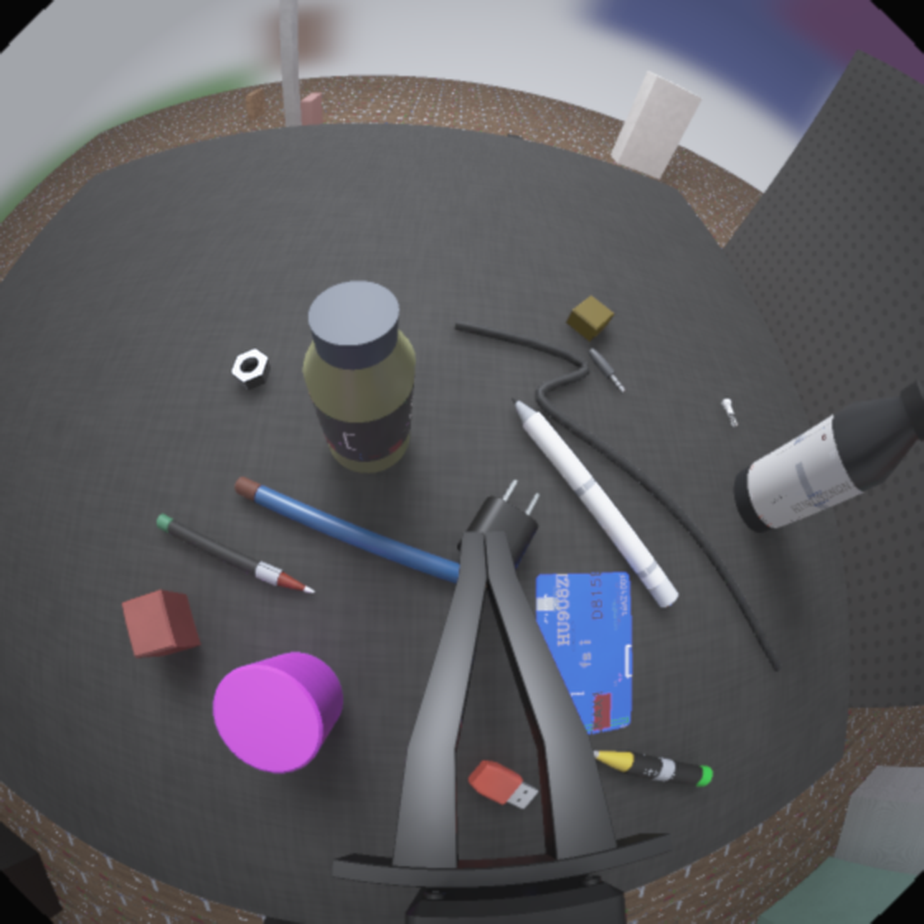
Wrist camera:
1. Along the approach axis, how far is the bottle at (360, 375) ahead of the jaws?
Roughly 1.4 cm.
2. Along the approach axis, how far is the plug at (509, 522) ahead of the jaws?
Roughly 1.2 cm.
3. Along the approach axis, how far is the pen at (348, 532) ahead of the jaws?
Roughly 1.1 cm.
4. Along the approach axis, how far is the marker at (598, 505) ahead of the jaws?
Roughly 3.2 cm.
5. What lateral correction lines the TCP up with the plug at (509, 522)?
Maybe 1.2 cm to the right.
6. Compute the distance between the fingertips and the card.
Looks like 8.2 cm.
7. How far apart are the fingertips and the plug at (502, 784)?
It measures 11.7 cm.
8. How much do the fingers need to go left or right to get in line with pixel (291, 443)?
9.8 cm to the left or so.
